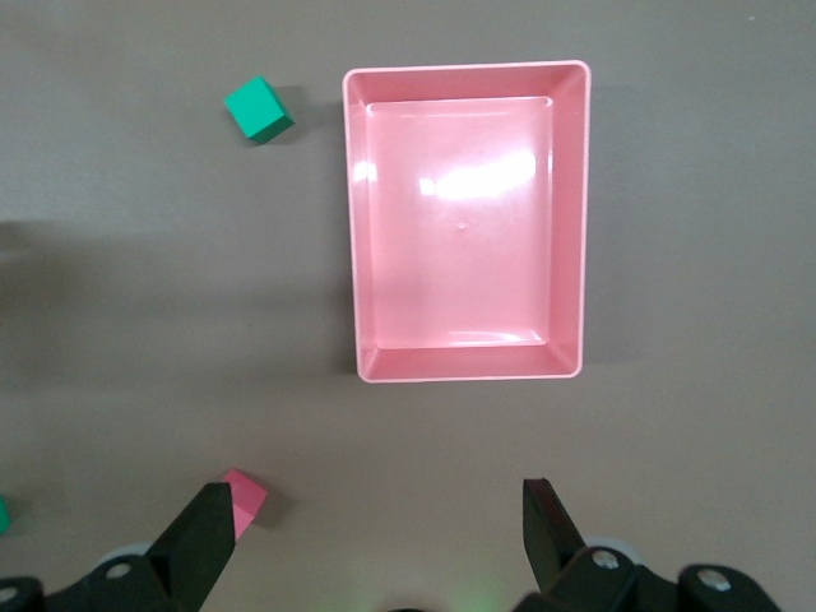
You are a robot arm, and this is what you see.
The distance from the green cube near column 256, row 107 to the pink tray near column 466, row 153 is 24.0 cm.
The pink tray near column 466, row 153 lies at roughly 58.2 cm from the camera.
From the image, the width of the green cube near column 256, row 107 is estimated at 5.1 cm.
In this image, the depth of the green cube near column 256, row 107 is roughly 53.2 cm.
